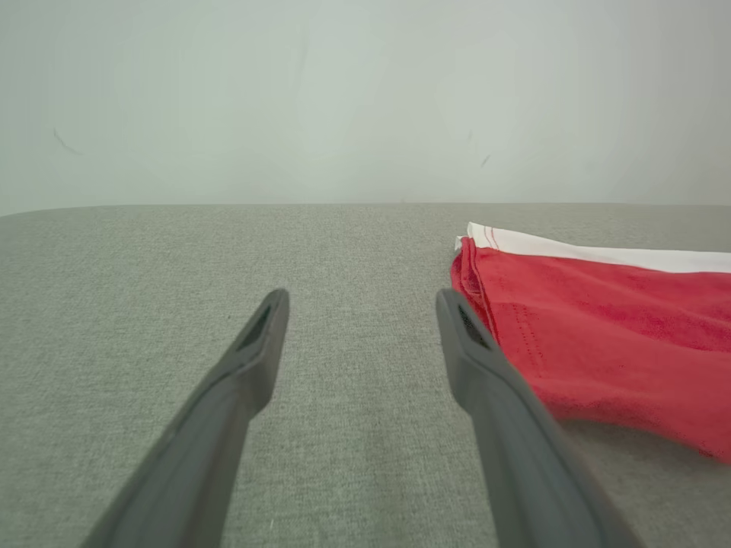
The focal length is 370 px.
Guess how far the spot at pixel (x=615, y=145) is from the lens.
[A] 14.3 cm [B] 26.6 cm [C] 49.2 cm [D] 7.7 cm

C

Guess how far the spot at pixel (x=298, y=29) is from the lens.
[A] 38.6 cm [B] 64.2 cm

A

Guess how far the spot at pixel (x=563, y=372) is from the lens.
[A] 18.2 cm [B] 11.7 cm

A

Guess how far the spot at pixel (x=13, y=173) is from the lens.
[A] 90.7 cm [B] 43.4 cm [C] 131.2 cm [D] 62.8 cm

B

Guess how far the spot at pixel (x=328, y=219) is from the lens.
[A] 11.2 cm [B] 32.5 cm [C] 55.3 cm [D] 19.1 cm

B

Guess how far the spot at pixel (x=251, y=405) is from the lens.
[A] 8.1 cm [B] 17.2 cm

A

